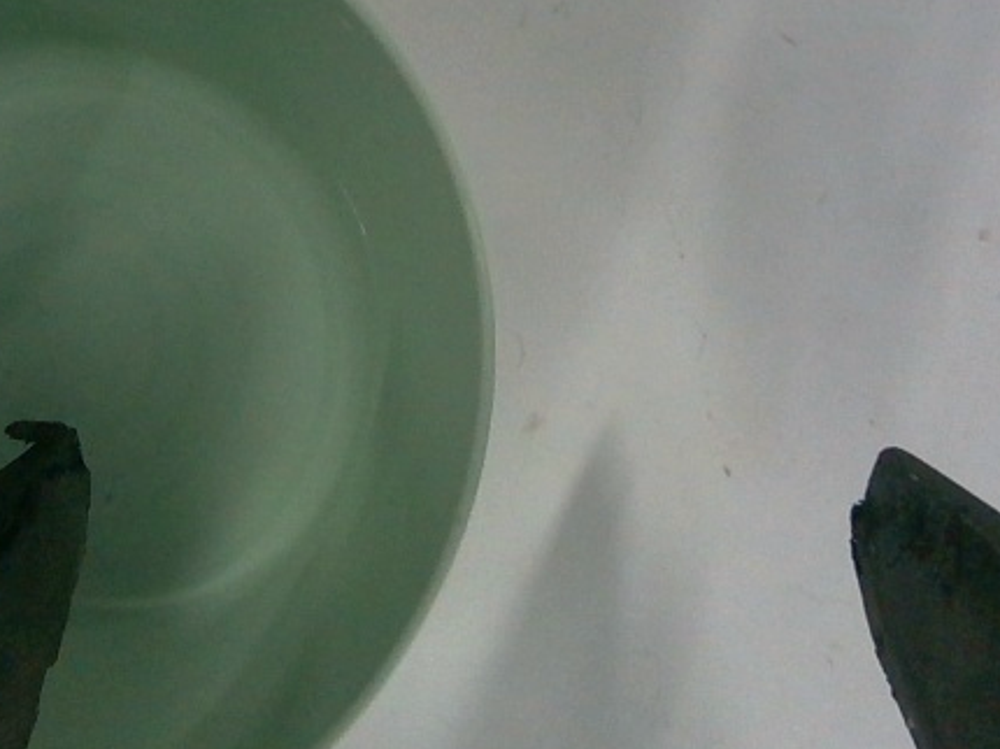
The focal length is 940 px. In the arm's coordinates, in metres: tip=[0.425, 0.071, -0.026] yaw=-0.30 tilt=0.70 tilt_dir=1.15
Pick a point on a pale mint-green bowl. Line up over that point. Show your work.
Pale mint-green bowl: pixel (10, 131)
Spot straight below the gripper: (466, 462)
Error right in the picture ≈ -0.063 m
Error up in the picture ≈ 0.047 m
Picture right, in the arm's axes = (cos(yaw), sin(yaw)) = (cos(-0.30), sin(-0.30)) = (0.955, -0.296)
Picture up, in the arm's axes = (-sin(yaw), cos(yaw)) = (0.296, 0.955)
Move = error right × picture right + error up × picture up = -0.063 × (0.955, -0.296) + 0.047 × (0.296, 0.955) = (-0.046, 0.064) m
Target = tip + move = (0.425, 0.071) + (-0.046, 0.064) = (0.379, 0.135) m
Distance to move = √((-0.046)² + 0.064²) = 0.079 m
Lined up to begin with (within 0.02 m)? 0.079 ≥ 0.02, so no
